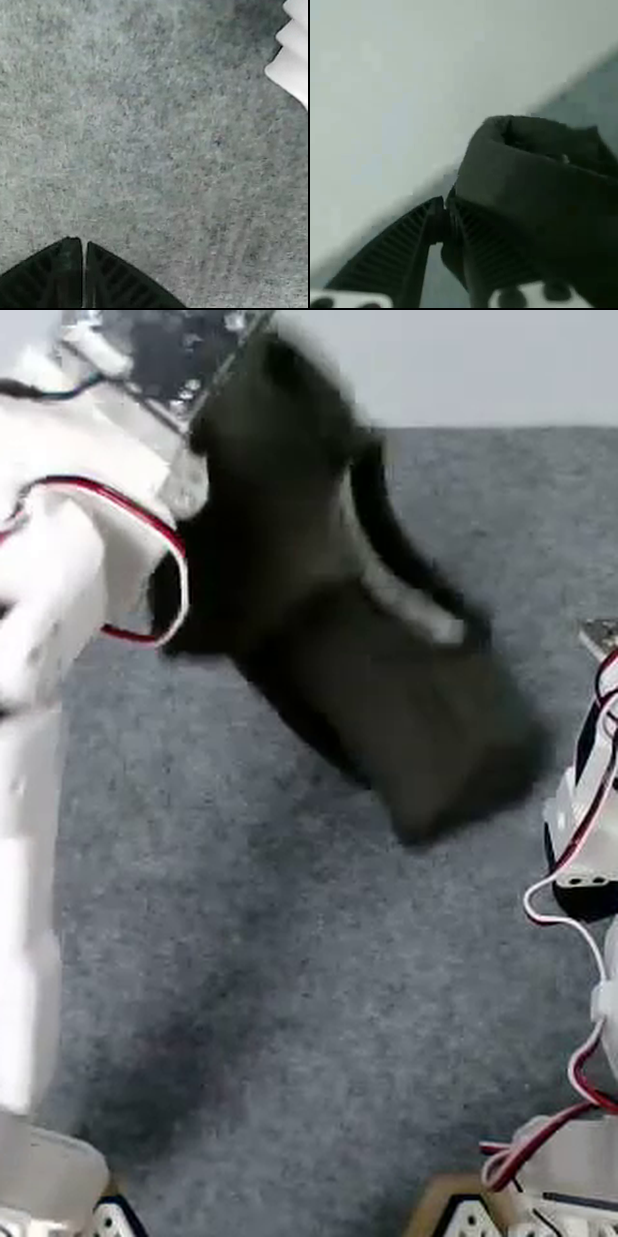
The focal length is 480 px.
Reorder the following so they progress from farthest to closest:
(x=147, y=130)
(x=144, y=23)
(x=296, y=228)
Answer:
(x=296, y=228) → (x=147, y=130) → (x=144, y=23)

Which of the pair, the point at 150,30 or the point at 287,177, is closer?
the point at 150,30

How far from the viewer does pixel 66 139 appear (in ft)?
0.63

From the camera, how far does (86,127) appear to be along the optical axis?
7.42 inches

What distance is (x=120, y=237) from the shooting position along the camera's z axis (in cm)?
21.8

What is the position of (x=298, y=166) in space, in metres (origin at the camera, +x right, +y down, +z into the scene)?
(0.058, 0.005, 0.199)

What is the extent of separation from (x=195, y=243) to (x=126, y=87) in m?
0.08

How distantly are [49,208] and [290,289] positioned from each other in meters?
0.12

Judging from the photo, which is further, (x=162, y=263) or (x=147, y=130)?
(x=162, y=263)

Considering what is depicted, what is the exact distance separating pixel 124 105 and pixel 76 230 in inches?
2.63

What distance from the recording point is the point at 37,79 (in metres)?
0.18

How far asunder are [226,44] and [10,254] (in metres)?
0.14

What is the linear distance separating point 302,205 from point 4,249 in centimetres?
13.6

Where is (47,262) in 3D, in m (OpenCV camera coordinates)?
(-0.027, 0.028, 0.120)

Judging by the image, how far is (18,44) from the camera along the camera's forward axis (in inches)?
6.72

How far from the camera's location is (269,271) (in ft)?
0.76

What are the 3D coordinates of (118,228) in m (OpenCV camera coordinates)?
(-0.016, 0.034, 0.215)

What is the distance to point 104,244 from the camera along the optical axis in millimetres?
220

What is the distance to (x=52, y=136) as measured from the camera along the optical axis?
19.0 centimetres

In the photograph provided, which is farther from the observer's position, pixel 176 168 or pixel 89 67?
pixel 176 168

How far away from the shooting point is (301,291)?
0.779 feet

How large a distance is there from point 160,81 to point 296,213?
85 millimetres

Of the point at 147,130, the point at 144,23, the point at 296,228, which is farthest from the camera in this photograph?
the point at 296,228
